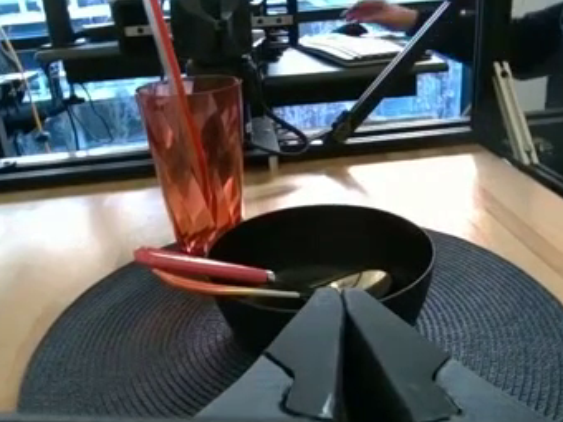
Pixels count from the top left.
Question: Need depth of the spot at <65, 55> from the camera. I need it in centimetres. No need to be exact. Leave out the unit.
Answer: 100

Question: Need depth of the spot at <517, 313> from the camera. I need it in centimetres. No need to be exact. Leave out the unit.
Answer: 38

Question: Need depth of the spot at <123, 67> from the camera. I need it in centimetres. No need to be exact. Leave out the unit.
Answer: 100

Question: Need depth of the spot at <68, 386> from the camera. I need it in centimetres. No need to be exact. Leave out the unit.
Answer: 35

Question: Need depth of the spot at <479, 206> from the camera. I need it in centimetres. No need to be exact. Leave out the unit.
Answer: 56

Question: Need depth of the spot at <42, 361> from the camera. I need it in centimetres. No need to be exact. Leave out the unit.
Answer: 38

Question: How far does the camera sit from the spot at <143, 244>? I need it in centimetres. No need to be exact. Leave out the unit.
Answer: 55

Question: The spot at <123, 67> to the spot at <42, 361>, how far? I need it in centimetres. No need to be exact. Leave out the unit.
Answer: 73

